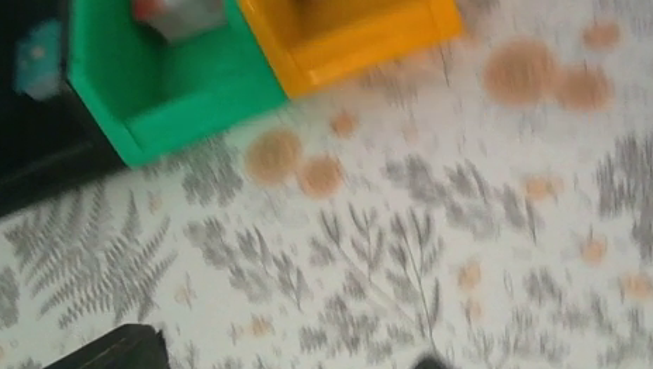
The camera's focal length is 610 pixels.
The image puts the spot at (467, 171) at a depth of 353 mm.
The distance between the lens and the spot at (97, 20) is 437 mm.
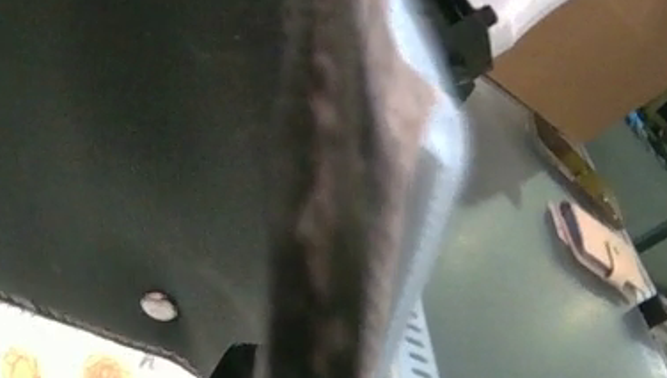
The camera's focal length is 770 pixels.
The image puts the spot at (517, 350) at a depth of 597 mm.
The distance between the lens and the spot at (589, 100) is 982 mm.
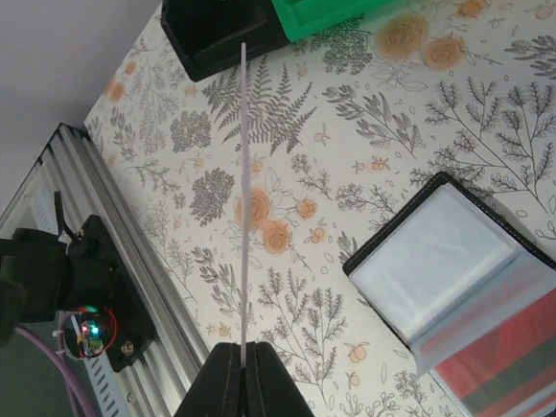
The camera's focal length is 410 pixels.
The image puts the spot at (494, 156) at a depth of 296 mm.
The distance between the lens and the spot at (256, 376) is 73 mm.
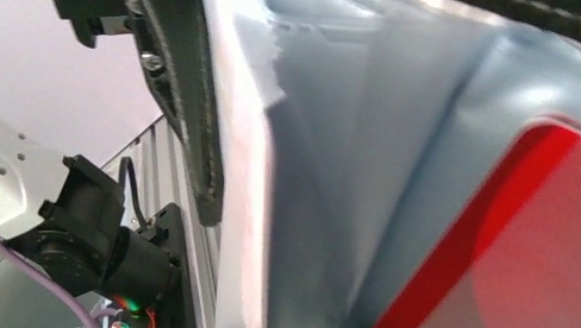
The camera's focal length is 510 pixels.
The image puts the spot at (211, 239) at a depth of 484 mm.
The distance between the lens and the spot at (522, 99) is 69 mm.
